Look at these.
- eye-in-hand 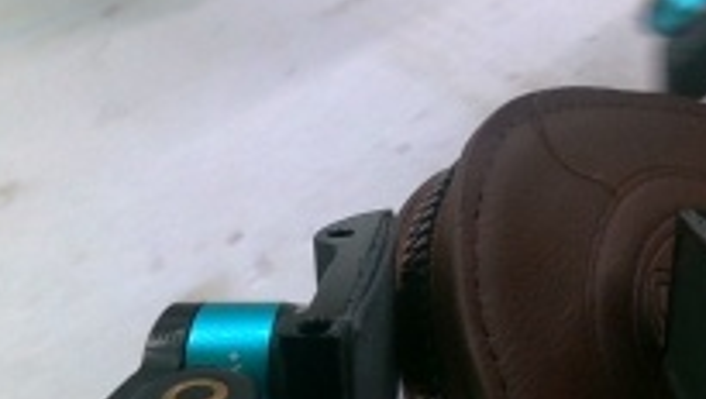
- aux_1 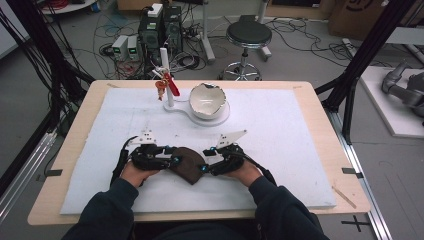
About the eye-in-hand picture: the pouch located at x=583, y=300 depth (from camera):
10.0 centimetres
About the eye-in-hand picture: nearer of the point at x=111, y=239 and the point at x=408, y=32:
the point at x=111, y=239
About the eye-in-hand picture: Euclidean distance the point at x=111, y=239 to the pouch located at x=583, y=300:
9.9 centimetres
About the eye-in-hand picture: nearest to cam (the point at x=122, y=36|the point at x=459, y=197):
the point at x=459, y=197
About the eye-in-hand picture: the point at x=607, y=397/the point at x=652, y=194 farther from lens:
the point at x=652, y=194
